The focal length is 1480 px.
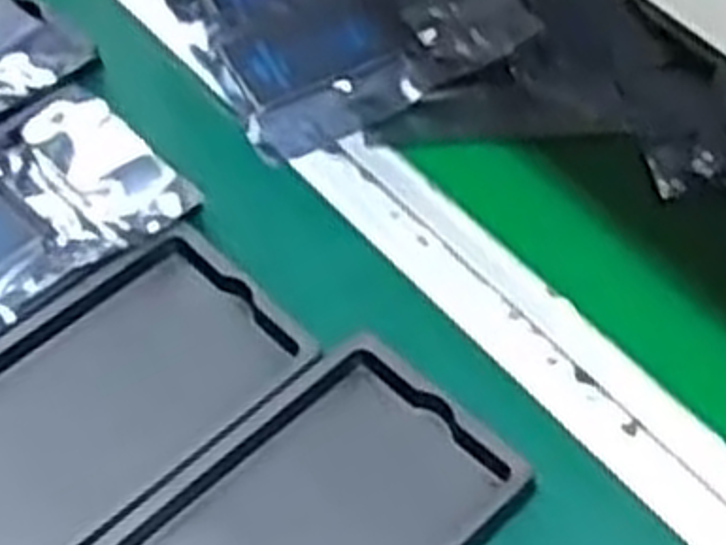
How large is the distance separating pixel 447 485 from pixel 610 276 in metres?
0.145

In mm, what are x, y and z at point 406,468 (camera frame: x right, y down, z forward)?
(16, 71, 546)

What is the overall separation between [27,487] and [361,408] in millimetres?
126

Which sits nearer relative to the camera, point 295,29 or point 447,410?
point 447,410

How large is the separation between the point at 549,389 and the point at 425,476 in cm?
7.5

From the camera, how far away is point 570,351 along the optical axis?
60.1 cm

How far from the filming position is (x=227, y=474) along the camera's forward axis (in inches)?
21.80

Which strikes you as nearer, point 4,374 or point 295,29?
point 4,374

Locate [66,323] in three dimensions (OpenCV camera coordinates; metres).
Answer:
(-0.118, 0.020, 0.595)

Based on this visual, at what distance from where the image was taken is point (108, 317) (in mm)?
598

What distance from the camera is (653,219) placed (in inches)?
24.99

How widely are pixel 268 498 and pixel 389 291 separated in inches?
4.18

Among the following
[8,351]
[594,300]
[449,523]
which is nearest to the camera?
[449,523]

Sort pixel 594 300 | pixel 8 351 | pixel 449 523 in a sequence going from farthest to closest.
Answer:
pixel 594 300 → pixel 8 351 → pixel 449 523

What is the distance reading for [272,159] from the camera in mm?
648

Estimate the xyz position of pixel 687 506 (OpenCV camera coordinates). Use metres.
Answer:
(0.121, 0.087, 0.560)

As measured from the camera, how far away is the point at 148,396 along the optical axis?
56.5 cm

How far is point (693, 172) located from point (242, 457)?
0.818 ft

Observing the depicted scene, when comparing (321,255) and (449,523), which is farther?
(321,255)

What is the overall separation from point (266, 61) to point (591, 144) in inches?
6.09

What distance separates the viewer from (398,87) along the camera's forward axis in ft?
2.187

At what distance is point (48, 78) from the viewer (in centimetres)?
67.0

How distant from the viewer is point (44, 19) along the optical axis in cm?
69.4
